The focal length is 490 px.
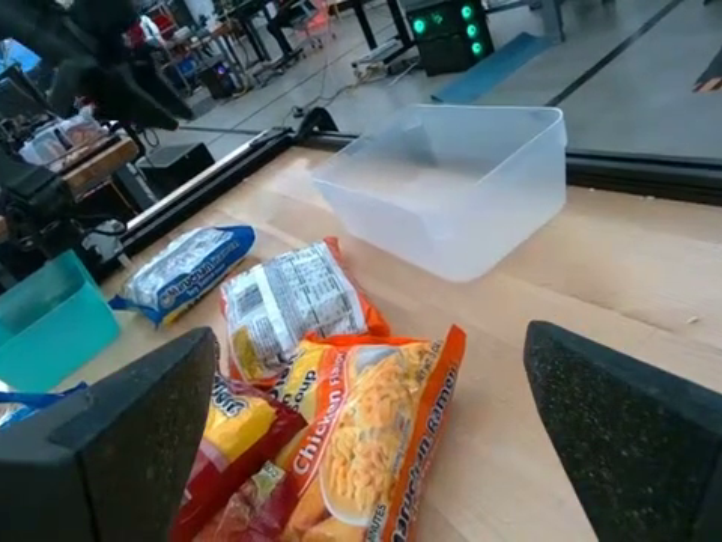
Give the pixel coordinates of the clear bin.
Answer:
(450,188)

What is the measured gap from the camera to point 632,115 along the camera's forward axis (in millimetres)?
2167

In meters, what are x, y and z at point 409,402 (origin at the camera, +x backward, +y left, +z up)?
(-0.231, -0.022, -0.061)

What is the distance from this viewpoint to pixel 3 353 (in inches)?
16.98

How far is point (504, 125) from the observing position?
382 mm

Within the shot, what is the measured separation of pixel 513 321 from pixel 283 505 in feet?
0.55

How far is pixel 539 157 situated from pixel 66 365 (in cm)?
47.2

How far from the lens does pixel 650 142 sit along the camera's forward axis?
1947mm

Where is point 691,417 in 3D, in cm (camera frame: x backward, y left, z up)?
(-6.6, -4.2, -1.9)

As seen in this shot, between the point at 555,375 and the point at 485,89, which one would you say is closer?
the point at 555,375

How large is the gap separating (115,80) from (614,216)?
442mm

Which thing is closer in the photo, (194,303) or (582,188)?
(582,188)

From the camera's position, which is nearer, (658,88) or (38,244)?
(38,244)

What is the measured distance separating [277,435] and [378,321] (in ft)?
0.37

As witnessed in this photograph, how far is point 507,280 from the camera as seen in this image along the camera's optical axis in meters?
0.33

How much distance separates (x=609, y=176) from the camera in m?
0.35

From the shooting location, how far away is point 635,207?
1.092ft

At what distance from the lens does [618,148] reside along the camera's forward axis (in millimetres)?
2005
